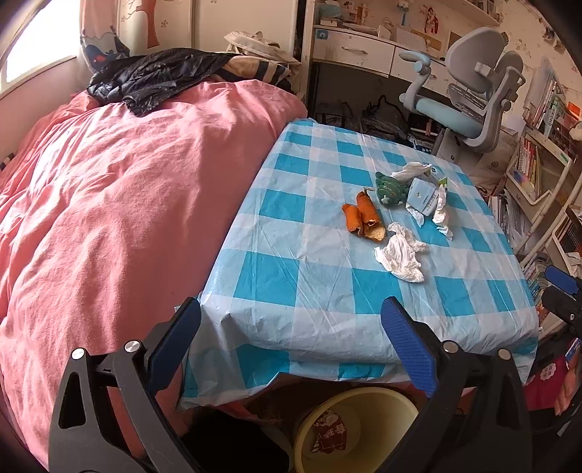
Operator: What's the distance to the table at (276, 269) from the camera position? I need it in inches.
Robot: 8.6
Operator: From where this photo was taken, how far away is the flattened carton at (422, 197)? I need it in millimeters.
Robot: 286
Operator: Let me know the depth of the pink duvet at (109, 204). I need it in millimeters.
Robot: 190
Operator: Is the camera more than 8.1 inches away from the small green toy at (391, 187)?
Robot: yes
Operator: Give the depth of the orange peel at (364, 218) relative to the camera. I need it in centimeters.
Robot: 26.8
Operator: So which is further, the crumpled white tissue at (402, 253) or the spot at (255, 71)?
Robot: spot at (255, 71)
